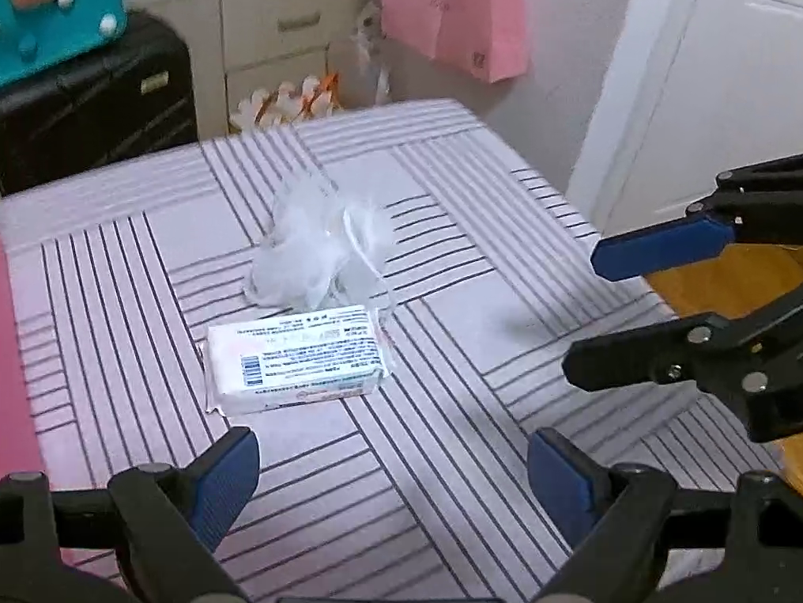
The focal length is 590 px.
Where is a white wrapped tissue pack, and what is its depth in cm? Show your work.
Pixel: (299, 360)
Endpoints: (209, 373), (383, 346)
Apparent size = √((383 − 209)² + (373 − 346)²) = 176 px
Actual size ≈ 8.3 cm
Depth = focal length × actual size ÷ apparent size = 590 × 8.3 ÷ 176 = 27.8 cm
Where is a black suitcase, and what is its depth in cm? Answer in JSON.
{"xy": [88, 105], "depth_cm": 76.3}
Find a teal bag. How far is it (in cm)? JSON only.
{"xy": [21, 2], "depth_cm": 59.9}
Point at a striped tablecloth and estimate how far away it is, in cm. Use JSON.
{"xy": [460, 255], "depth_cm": 36.2}
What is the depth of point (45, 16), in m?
0.658
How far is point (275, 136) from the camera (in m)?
0.426
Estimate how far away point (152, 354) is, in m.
0.289
